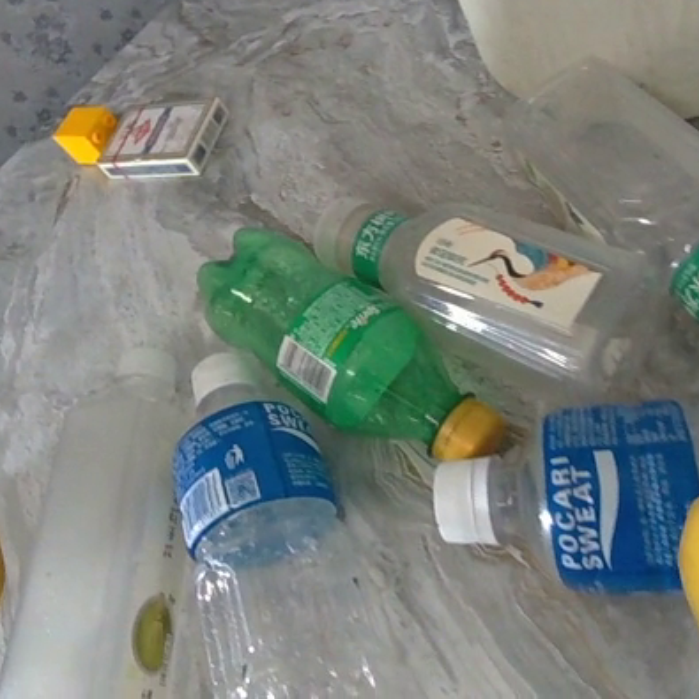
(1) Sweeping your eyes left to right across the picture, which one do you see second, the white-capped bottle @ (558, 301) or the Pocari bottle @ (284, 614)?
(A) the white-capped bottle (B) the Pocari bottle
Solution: (A)
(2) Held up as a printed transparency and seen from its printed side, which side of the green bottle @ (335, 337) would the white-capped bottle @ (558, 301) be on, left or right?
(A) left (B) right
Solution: (B)
